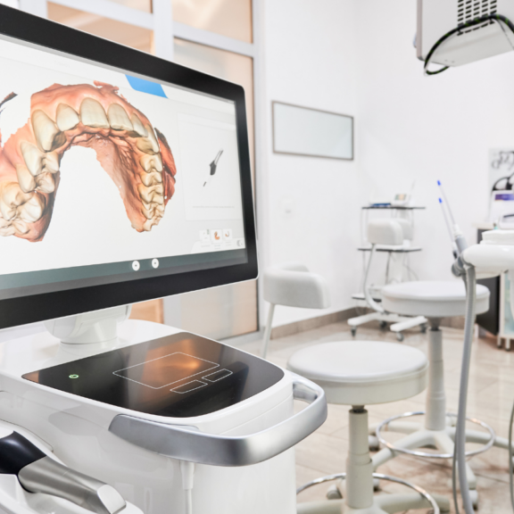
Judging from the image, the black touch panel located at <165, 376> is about 33.7 centimeters long.
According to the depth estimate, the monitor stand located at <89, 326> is 93.6 centimeters from the camera.
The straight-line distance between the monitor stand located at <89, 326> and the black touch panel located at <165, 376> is 16.0 centimeters.
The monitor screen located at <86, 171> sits 86.3 centimeters from the camera.
